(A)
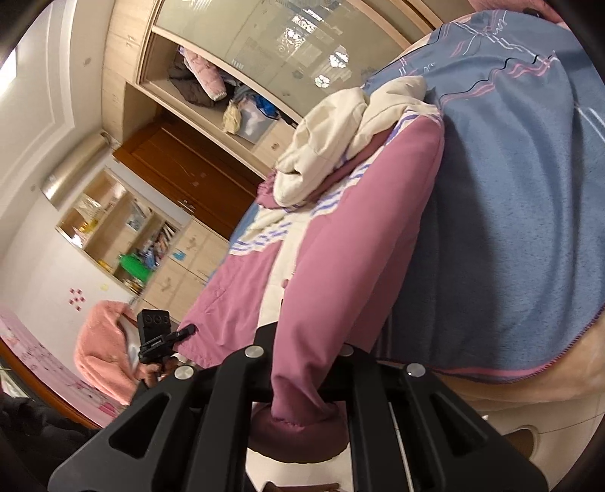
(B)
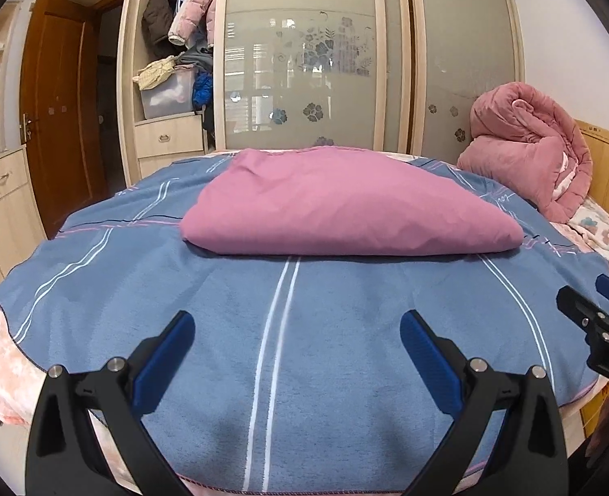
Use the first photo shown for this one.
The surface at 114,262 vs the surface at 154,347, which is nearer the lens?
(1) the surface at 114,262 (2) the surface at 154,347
2
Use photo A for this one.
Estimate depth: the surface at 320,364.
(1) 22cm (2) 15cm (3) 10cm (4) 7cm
4
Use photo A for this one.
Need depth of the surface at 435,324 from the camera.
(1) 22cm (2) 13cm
2
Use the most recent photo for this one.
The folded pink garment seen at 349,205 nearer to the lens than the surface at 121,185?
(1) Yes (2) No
1
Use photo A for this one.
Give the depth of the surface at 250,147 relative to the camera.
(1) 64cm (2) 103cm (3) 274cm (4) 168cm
4
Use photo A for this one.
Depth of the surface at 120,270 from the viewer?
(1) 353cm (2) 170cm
2
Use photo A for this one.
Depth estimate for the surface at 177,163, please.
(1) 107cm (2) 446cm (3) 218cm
3
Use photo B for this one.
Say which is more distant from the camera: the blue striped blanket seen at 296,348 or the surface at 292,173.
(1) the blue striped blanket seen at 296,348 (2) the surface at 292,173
2
